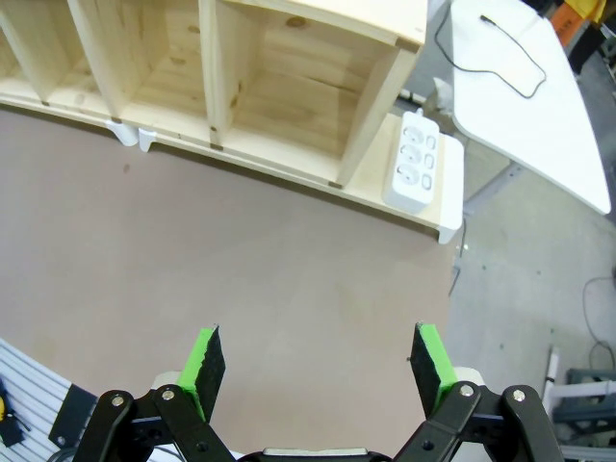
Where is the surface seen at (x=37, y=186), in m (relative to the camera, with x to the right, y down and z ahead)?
(-0.489, -0.093, 0.489)

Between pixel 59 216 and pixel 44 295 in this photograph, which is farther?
pixel 59 216

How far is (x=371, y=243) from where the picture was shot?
0.559 m

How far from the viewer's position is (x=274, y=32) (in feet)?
1.564

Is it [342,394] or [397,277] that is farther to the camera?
[397,277]

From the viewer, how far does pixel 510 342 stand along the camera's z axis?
149.2cm

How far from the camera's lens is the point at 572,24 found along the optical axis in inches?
75.03

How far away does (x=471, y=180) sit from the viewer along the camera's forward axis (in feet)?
5.810

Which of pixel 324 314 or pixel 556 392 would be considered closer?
pixel 324 314

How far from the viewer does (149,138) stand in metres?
0.512

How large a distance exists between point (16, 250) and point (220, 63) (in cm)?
46.2

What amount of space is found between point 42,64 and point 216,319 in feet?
1.770

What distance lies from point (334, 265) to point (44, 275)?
1.546ft

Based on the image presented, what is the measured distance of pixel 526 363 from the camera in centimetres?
146.6

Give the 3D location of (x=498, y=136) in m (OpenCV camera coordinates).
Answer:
(0.459, -0.247, 0.737)

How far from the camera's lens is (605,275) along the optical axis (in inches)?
70.76

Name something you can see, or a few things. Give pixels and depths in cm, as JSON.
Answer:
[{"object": "white multi-socket power strip", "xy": [416, 162], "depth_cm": 52.4}]

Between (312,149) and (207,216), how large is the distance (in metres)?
0.191
